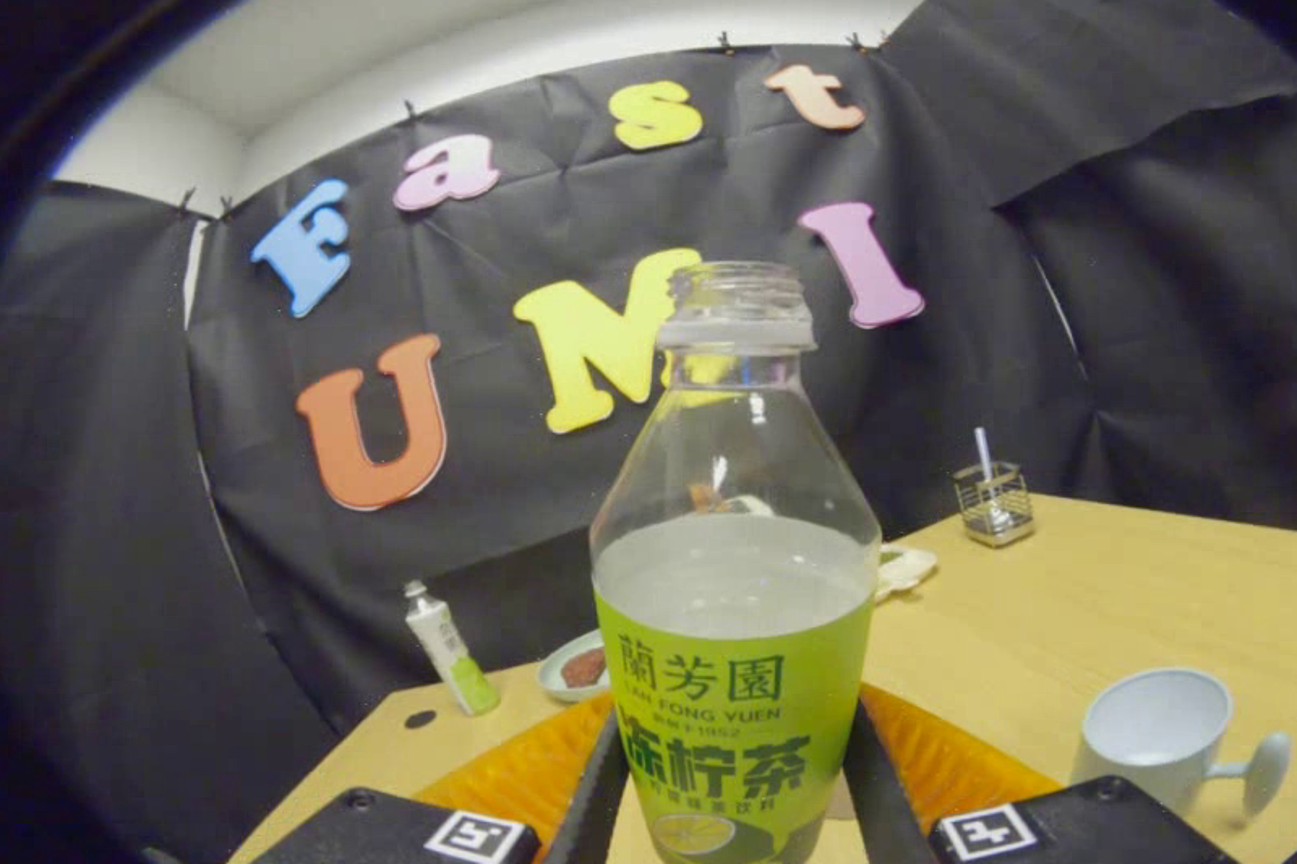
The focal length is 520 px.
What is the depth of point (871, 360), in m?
0.838
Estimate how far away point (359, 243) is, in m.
0.699
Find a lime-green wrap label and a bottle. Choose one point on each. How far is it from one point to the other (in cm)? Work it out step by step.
Lime-green wrap label: at (733, 705), depth ≈ 9.0 cm
Bottle: at (733, 540), depth ≈ 9.1 cm
Gap across the image ≈ 3.6 cm
Depth gap = 9.1 − 9.0 = 0.1 cm
Straight-line distance = √(gap across the image² + depth gap²) = √(3.6² + 0.1²) = 3.6 cm
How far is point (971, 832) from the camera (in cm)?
5.8
